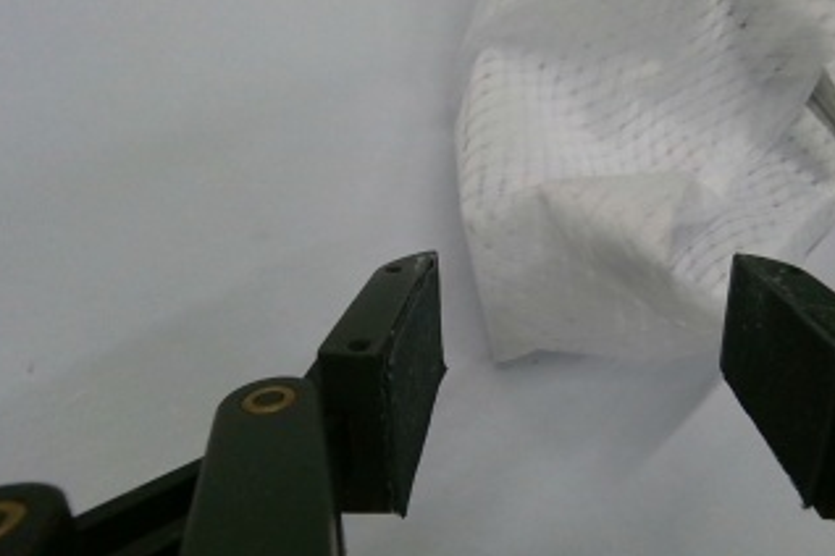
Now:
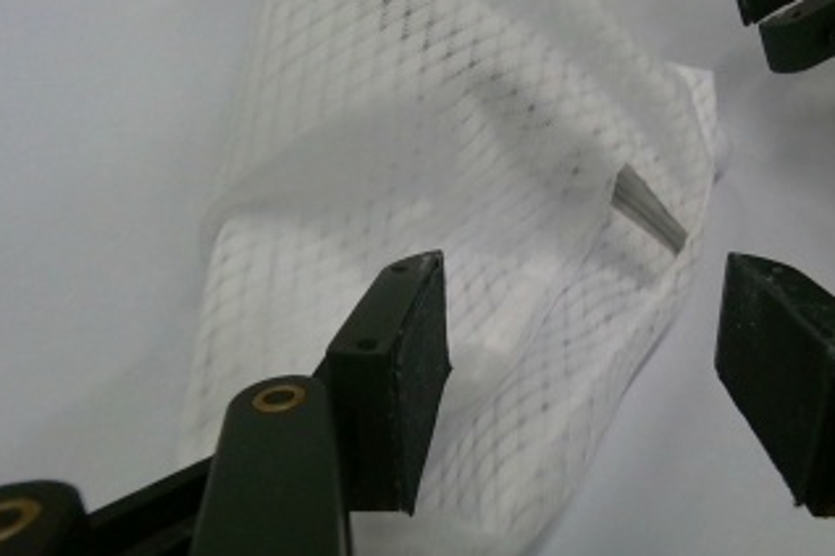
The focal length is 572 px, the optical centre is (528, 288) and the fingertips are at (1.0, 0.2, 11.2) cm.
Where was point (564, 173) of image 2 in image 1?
[772, 63]
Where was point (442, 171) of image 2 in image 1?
[674, 37]
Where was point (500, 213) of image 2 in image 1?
[707, 92]
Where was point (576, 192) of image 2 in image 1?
[779, 82]
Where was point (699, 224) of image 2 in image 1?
out of view
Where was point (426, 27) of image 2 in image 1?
out of view
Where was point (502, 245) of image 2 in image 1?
[702, 123]
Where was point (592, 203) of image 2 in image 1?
[789, 96]
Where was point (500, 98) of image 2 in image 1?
out of view
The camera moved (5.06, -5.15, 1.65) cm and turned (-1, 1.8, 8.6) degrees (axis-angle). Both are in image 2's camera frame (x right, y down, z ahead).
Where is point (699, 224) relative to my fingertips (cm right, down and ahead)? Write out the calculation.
In image 1: out of view, so can't triangulate
Estimated depth ~ 19.2 cm
Right of the camera = (x - centre x) * depth / focal length = (699 - 528) * 19.2 / 572 = 5.7 cm
Down from the camera = (y - centre y) * depth / focal length = (224 - 288) * 19.2 / 572 = -2.1 cm
Offset = (right, down, depth) - fingertips = (5.7, -2.1, 19.2) - (1.0, 0.2, 11.2) = (4.7, -2.3, 8.0) cm
Between the fingers? no
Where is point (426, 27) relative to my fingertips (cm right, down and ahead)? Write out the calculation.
In image 1: out of view, so can't triangulate
Estimated depth ~ 16.3 cm
Right of the camera = (x - centre x) * depth / focal length = (426 - 528) * 16.3 / 572 = -2.9 cm
Down from the camera = (y - centre y) * depth / focal length = (27 - 288) * 16.3 / 572 = -7.4 cm
Offset = (right, down, depth) - fingertips = (-2.9, -7.4, 16.3) - (1.0, 0.2, 11.2) = (-3.9, -7.6, 5.1) cm
Between the fingers? no
